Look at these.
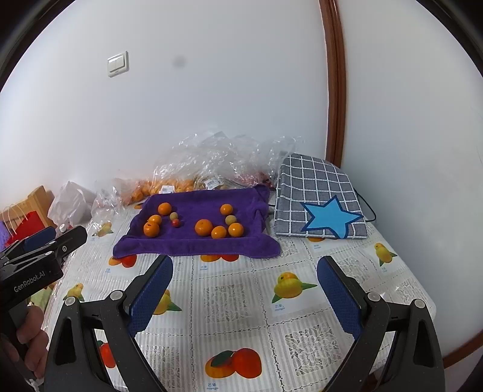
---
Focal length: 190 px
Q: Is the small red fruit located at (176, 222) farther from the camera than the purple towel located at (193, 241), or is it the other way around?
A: The small red fruit
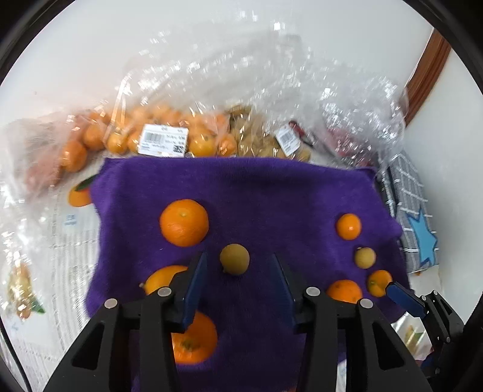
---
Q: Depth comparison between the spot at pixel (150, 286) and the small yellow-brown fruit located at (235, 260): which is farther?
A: The small yellow-brown fruit located at (235, 260)
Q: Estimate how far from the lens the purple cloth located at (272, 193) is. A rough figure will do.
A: 207 millimeters
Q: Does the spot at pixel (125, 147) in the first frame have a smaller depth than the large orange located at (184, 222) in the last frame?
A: No
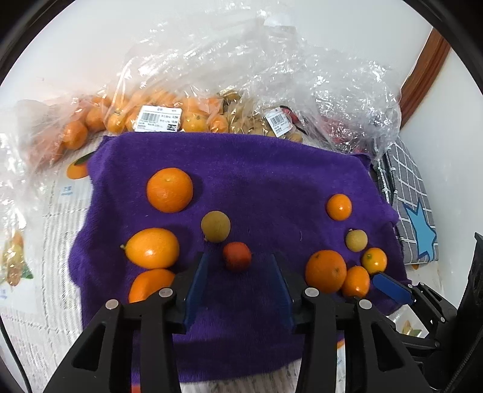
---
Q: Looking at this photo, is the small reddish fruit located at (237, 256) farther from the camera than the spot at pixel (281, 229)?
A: No
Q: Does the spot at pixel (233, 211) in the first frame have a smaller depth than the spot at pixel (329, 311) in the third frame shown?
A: No
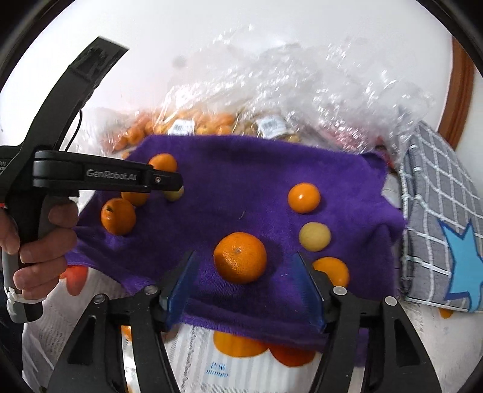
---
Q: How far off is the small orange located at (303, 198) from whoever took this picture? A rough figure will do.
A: 175 millimeters
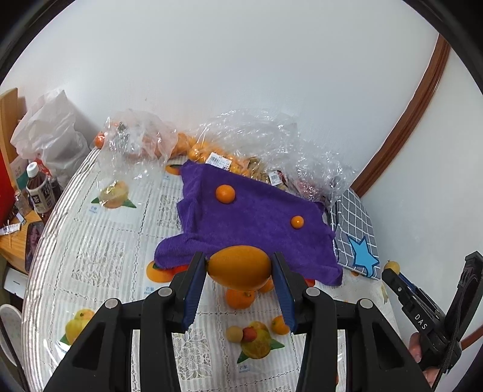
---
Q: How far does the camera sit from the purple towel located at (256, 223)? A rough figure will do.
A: 392 millimeters
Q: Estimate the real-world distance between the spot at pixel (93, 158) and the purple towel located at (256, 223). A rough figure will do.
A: 402 millimeters
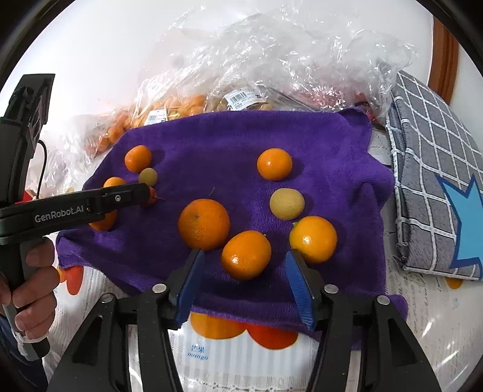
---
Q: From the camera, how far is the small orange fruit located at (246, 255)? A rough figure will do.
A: 117 millimeters
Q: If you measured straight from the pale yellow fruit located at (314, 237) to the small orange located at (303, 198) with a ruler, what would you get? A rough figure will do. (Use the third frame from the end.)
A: 42 millimeters
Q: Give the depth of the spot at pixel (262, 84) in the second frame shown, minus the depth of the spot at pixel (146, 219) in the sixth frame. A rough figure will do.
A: 35 millimeters
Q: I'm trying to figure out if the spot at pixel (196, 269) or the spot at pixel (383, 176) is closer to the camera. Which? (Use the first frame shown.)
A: The spot at pixel (196, 269)
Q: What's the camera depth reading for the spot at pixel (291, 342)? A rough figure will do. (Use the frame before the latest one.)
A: 242 millimeters
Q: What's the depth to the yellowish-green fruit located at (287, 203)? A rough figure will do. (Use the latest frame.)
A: 140 millimeters
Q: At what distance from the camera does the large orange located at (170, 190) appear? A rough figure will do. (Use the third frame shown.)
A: 143 millimeters
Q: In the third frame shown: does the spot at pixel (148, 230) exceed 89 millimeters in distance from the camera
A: Yes
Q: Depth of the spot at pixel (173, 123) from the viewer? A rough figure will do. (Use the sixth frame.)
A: 232 millimeters
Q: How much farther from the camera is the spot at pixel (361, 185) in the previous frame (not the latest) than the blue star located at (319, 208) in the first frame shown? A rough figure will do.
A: 239 millimeters
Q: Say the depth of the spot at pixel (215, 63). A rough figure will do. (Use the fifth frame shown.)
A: 361 millimeters
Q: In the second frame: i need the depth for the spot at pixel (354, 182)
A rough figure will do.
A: 235 millimeters
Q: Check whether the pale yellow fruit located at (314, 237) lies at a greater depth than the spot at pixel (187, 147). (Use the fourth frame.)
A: No
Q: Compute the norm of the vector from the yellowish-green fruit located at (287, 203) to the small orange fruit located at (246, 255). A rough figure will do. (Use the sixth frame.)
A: 51 millimeters
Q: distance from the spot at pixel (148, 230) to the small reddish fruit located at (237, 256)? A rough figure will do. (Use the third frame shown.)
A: 70 millimeters
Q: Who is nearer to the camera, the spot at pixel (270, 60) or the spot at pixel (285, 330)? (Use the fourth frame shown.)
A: The spot at pixel (285, 330)
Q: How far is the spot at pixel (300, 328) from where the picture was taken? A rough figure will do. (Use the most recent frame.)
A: 99 millimeters
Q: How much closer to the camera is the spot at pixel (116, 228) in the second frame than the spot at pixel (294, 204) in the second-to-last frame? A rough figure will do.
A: 358 millimeters
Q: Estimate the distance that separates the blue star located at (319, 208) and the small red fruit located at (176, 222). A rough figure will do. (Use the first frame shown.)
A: 377 millimeters
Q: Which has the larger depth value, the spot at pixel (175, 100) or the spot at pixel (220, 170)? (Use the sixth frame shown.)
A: The spot at pixel (175, 100)
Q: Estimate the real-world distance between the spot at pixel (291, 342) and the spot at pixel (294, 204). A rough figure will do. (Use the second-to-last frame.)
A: 341 millimeters
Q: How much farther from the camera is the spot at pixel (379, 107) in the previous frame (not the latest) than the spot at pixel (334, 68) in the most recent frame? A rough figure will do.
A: 294 millimeters
